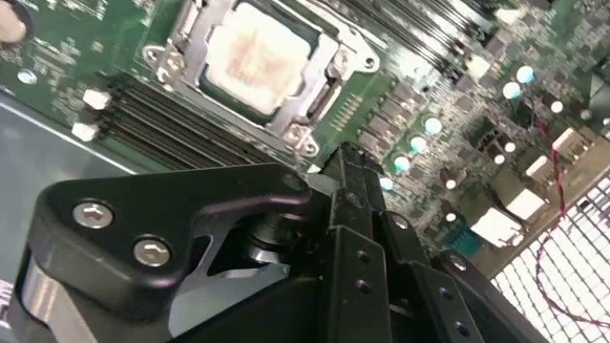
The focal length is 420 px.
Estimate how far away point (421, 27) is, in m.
0.196
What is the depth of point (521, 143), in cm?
22.4
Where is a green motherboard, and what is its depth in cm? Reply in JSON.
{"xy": [461, 43], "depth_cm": 19.7}
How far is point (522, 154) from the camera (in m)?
0.227
